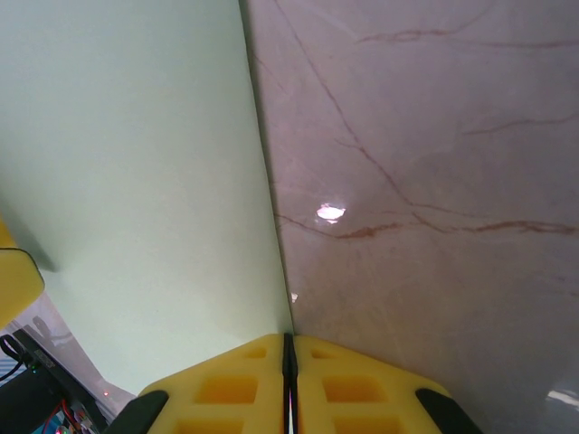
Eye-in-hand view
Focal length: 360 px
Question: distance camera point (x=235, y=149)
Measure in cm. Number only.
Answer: 7.0

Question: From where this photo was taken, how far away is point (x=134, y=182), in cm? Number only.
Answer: 9.0

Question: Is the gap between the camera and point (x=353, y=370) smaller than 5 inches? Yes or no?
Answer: yes

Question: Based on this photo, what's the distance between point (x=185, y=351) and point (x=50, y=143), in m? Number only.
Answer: 0.077

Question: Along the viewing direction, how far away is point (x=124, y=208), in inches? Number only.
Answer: 3.9

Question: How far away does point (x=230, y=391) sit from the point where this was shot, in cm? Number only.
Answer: 7.1

